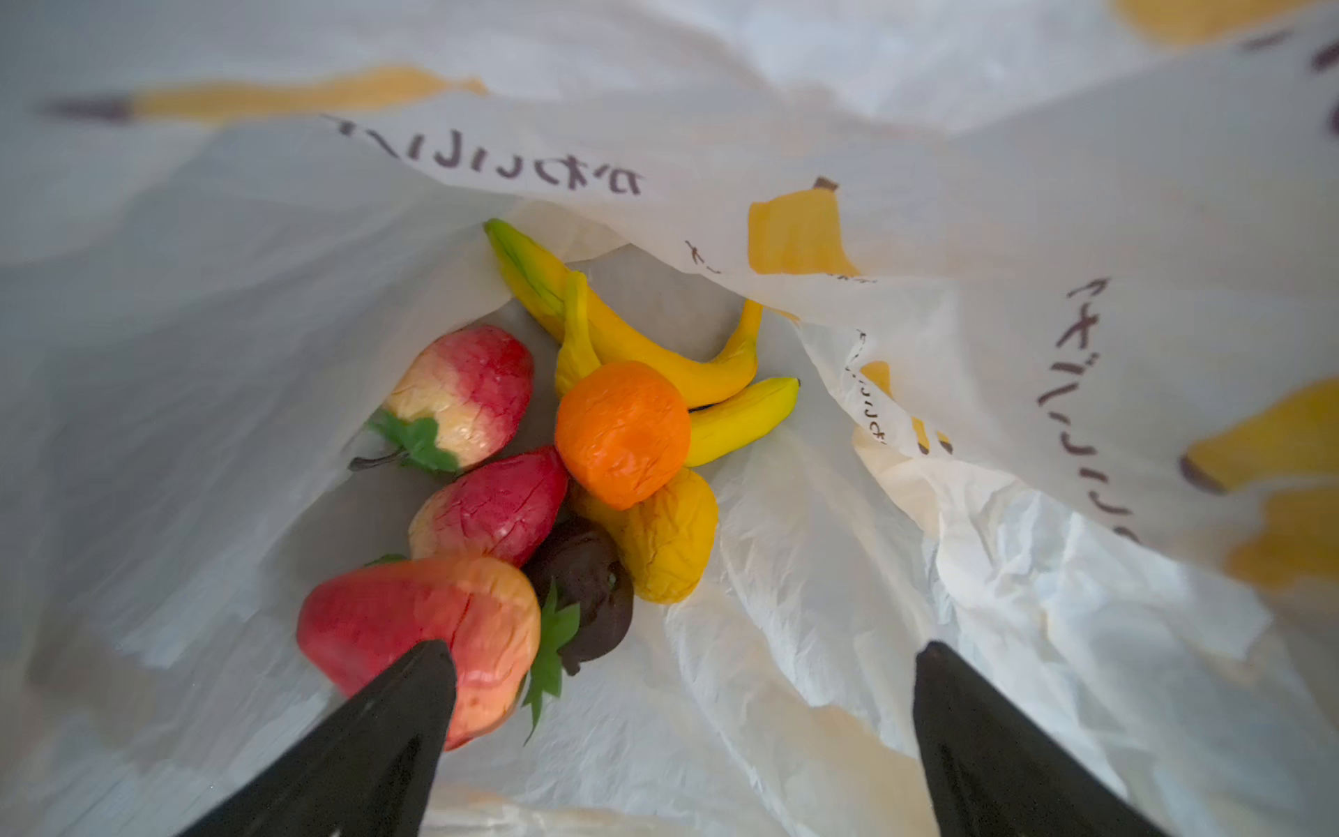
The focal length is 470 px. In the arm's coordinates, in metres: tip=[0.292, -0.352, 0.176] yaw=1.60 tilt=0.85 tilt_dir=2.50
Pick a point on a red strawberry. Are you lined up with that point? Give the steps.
Red strawberry: pixel (462, 600)
Where the gripper would land, going straight down: (529, 597)
Offset right in the image ≈ -0.021 m
Offset up in the image ≈ 0.002 m
Image right, in the arm's axes = (cos(yaw), sin(yaw)) = (cos(1.60), sin(1.60)) = (-0.029, 1.000)
Image up, in the arm's axes = (-sin(yaw), cos(yaw)) = (-1.000, -0.029)
Move = offset right * image right + offset up * image up = -0.021 * (-0.029, 1.000) + 0.002 * (-1.000, -0.029) = (-0.001, -0.021) m
New position = tip + move = (0.292, -0.352) + (-0.001, -0.021) = (0.291, -0.373) m
Length of the move = sqrt((-0.001)^2 + (-0.021)^2) = 0.021 m
Lined up (within 0.02 m)? 0.021 >= 0.02, so no
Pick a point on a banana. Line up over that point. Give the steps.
Banana: pixel (746, 416)
Where the gripper would land, going straight down: (529, 597)
Offset right in the image ≈ 0.152 m
Offset up in the image ≈ 0.078 m
Image right, in the arm's axes = (cos(yaw), sin(yaw)) = (cos(1.60), sin(1.60)) = (-0.029, 1.000)
Image up, in the arm's axes = (-sin(yaw), cos(yaw)) = (-1.000, -0.029)
Move = offset right * image right + offset up * image up = 0.152 * (-0.029, 1.000) + 0.078 * (-1.000, -0.029) = (-0.082, 0.150) m
New position = tip + move = (0.292, -0.352) + (-0.082, 0.150) = (0.210, -0.202) m
Length of the move = sqrt((-0.082)^2 + 0.150^2) = 0.171 m
Lined up before the move (within 0.02 m)? 0.171 >= 0.02, so no
